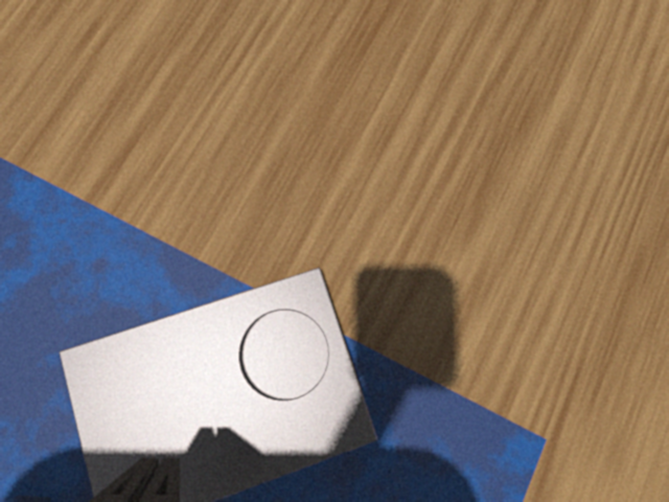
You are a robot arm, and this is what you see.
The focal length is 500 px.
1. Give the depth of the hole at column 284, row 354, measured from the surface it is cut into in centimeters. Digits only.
0.7
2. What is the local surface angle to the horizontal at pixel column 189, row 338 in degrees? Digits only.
0
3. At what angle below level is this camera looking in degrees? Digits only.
78
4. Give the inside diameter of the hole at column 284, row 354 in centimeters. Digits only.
3.2
